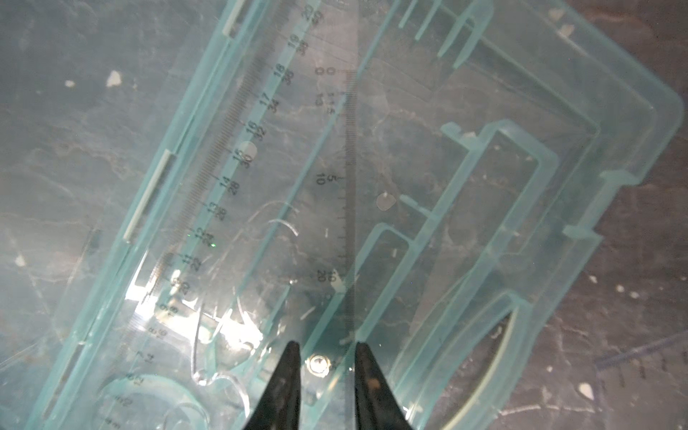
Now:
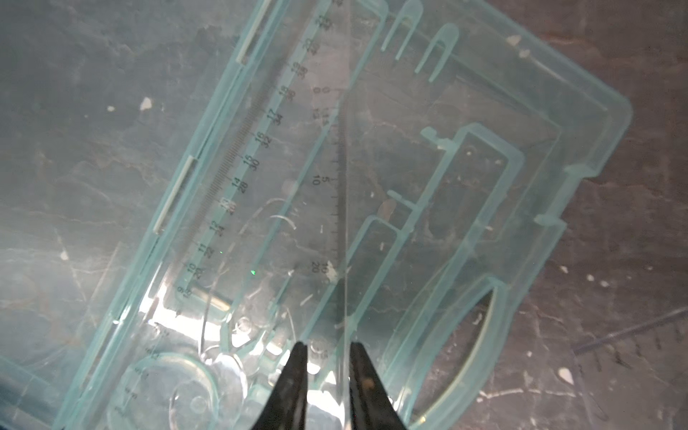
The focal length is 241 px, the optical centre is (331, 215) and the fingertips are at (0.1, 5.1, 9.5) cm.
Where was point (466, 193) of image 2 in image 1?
[492, 193]
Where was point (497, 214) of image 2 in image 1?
[525, 219]
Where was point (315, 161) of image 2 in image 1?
[319, 155]
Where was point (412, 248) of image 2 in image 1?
[428, 255]
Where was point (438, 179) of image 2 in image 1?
[461, 181]
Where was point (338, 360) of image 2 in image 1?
[343, 378]
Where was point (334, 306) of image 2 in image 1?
[339, 319]
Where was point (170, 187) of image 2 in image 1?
[145, 182]
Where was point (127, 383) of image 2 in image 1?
[103, 407]
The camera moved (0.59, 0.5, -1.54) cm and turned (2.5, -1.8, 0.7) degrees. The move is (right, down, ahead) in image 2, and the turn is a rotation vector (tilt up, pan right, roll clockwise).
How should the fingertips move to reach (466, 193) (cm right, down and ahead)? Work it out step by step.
In image 1: (492, 193)
Lens distortion: small
Without the rotation = (492, 193) rotated by (-2.5, 1.8, -0.7) degrees = (502, 201)
Parallax in x = 502 − 466 = 36 px
Pixels from centre = 502 − 331 = 171 px
Depth = (focal length × move right − pixels from centre × move ahead) / parallax = (241 × 0.59 − 171 × (-1.54)) / 36 = (142.19 − (-263.34)) / 36 = 405.53 / 36 = 11.3 cm
Right of the camera = (x − centre x) × depth / focal length = (466 − 331) × 11.3 / 241 = 6.3 cm
Down from the camera = (y − centre y) × depth / focal length = (193 − 215) × 11.3 / 241 = -1.0 cm
Offset = (right, down, depth) − fingertips = (6.3, -1.0, 11.3) − (0.1, 5.1, 9.5) = (6.2, -6.1, 1.8) cm
Between the fingers? no
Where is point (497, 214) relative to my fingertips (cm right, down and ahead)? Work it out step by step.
In image 1: (525, 219)
Lens distortion: small
Without the rotation = (525, 219) rotated by (-2.5, 1.8, -0.7) degrees = (538, 227)
Parallax in x = 538 − 497 = 41 px
Pixels from centre = 538 − 331 = 207 px
Depth = (focal length × move right − pixels from centre × move ahead) / parallax = (241 × 0.59 − 207 × (-1.54)) / 41 = (142.19 − (-318.78)) / 41 = 460.97 / 41 = 11.2 cm
Right of the camera = (x − centre x) × depth / focal length = (497 − 331) × 11.2 / 241 = 7.7 cm
Down from the camera = (y − centre y) × depth / focal length = (214 − 215) × 11.2 / 241 = 0.0 cm
Offset = (right, down, depth) − fingertips = (7.7, 0.0, 11.2) − (0.1, 5.1, 9.5) = (7.6, -5.1, 1.7) cm
Between the fingers? no
